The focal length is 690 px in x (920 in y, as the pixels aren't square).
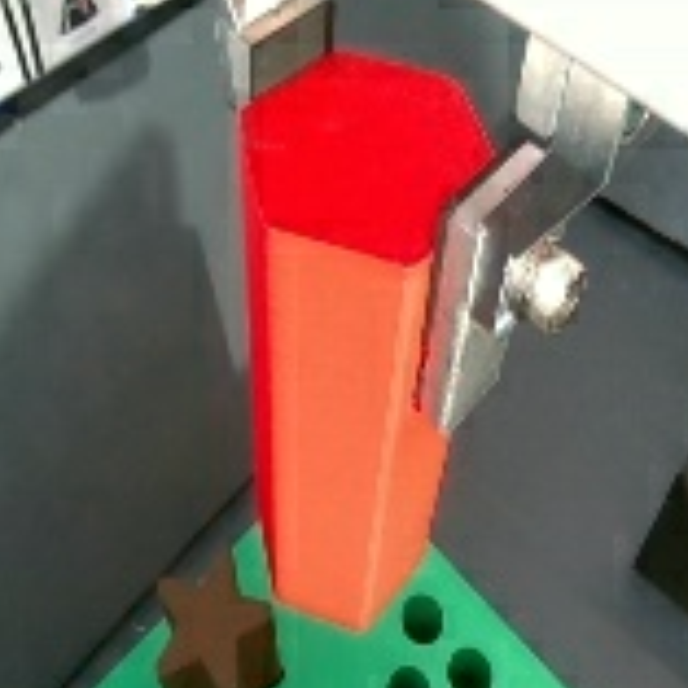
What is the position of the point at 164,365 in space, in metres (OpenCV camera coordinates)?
(-0.110, 0.010, 0.418)

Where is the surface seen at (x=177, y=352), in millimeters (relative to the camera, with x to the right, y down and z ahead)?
(-103, 4, 424)

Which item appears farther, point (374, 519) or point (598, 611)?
point (598, 611)

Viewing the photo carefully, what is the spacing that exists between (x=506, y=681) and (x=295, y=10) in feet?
0.896

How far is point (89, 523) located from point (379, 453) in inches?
11.83

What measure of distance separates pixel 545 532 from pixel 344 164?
352 millimetres

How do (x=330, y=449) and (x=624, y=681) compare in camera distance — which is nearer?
(x=330, y=449)

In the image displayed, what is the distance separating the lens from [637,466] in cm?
46.3

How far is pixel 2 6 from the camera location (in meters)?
0.514

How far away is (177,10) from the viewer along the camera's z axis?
49.4 cm

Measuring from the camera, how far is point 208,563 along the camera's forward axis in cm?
42.0

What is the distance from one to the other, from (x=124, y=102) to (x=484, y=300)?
359mm

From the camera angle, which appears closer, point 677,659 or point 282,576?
point 282,576

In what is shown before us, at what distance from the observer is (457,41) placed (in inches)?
22.70

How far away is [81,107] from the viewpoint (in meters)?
0.402

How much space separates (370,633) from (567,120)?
0.905 ft

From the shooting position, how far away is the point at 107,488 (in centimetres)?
39.3

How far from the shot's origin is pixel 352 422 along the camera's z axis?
0.133 m

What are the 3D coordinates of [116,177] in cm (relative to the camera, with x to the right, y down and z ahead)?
(-13.5, -7.4, 41.1)

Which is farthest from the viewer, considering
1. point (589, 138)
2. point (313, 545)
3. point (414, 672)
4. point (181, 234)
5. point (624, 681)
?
point (181, 234)

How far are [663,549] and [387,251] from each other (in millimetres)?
352

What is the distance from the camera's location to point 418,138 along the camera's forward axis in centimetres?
13.2

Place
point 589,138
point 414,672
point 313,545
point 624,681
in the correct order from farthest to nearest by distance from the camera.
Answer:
point 624,681, point 414,672, point 313,545, point 589,138
